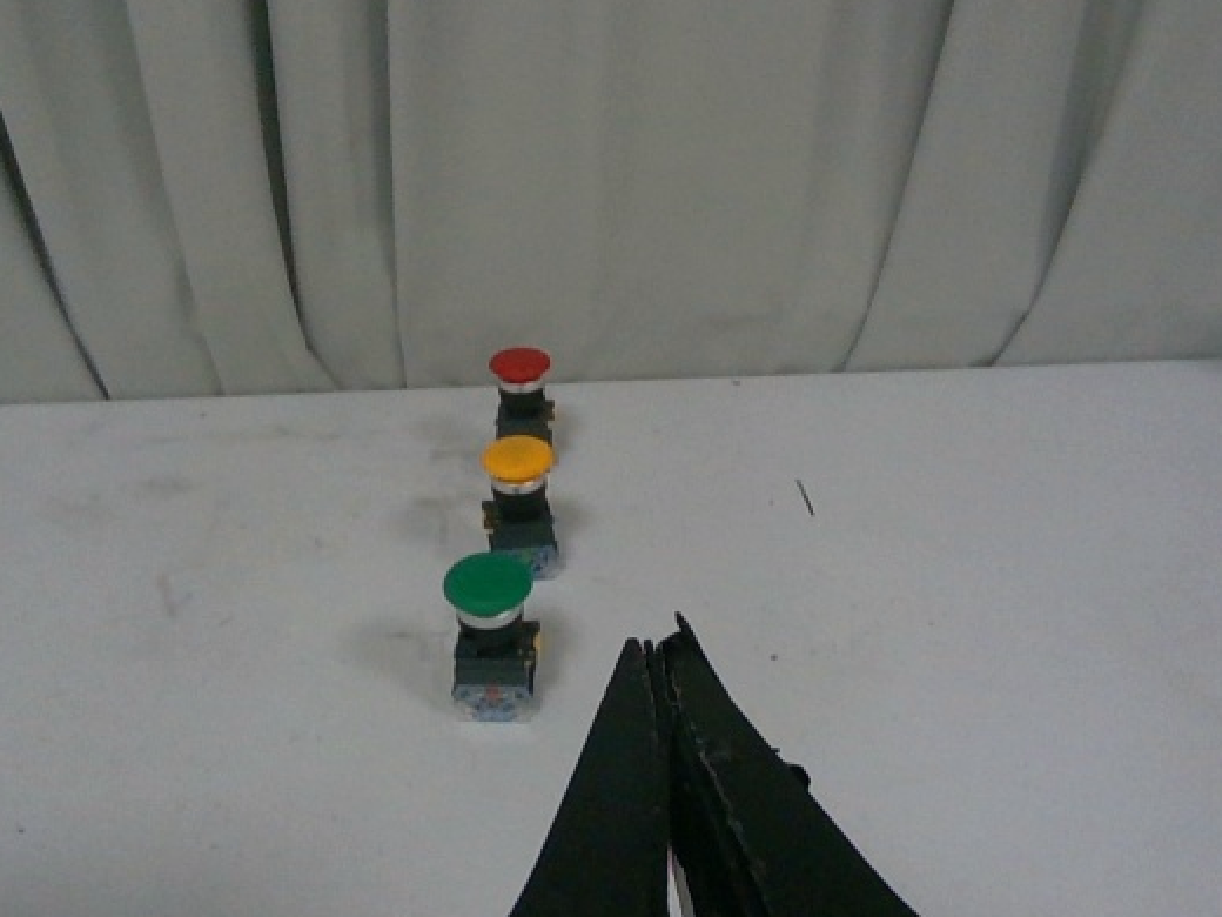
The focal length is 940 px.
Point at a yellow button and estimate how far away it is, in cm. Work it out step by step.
Location: (518, 459)
Edge pixels: (482, 459), (553, 459)
Apparent size = 553 − 482 = 71 px
Real size ≈ 3.6 cm
Depth = focal length × real size / apparent size = 940 × 3.6 / 71 = 47.7 cm
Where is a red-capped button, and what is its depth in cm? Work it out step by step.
Location: (518, 365)
Edge pixels: (489, 365), (548, 365)
Apparent size = 548 − 489 = 59 px
Real size ≈ 3.6 cm
Depth = focal length × real size / apparent size = 940 × 3.6 / 59 = 57.4 cm
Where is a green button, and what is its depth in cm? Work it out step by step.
Location: (485, 586)
Edge pixels: (445, 585), (532, 585)
Apparent size = 532 − 445 = 87 px
Real size ≈ 3.7 cm
Depth = focal length × real size / apparent size = 940 × 3.7 / 87 = 40.0 cm
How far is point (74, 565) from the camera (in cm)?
53.9
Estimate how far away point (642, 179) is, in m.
0.609
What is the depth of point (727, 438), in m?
0.635
